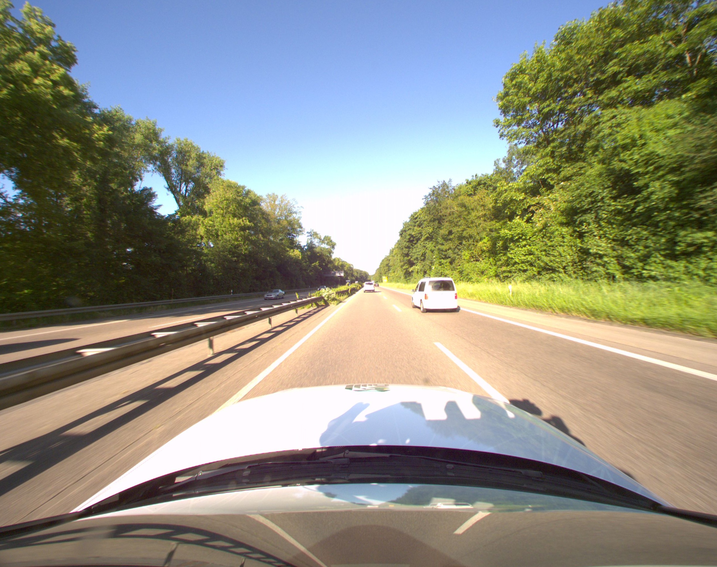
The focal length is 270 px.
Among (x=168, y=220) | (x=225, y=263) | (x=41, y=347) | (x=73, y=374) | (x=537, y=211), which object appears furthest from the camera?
(x=225, y=263)

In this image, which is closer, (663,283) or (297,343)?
(297,343)

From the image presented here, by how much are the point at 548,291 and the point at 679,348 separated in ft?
27.7

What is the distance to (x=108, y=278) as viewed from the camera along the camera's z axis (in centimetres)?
1913

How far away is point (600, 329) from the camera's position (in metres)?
8.12

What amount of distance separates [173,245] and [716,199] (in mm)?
32183

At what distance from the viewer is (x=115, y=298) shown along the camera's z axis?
1962 cm

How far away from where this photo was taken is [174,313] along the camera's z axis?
18.5 metres

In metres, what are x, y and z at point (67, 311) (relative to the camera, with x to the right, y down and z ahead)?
(-16.43, 1.65, 14.91)

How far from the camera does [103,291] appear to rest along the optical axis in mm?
18363

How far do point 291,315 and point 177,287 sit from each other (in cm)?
1737

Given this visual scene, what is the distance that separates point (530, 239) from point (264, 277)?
135 ft

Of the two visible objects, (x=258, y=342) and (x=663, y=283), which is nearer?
(x=258, y=342)

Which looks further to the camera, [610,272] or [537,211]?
[537,211]

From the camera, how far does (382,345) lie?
6493mm

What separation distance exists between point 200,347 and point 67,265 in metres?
17.0

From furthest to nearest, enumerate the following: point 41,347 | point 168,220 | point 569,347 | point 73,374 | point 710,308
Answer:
point 168,220 → point 41,347 → point 710,308 → point 569,347 → point 73,374

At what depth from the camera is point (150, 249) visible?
22855 millimetres

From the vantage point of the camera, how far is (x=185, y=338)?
209 inches

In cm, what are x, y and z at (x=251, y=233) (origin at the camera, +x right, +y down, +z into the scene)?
(-1757, -751, 4209)

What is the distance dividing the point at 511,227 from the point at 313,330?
19.2 metres

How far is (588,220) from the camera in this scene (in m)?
15.0

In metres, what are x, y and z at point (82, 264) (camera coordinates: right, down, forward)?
(-18.48, -1.11, 17.60)
